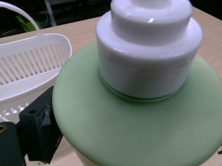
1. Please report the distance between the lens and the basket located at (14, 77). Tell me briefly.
Close to 0.28 m.
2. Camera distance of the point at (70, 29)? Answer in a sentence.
It's 0.46 m away.
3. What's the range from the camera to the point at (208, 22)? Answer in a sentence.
The depth is 0.47 m.
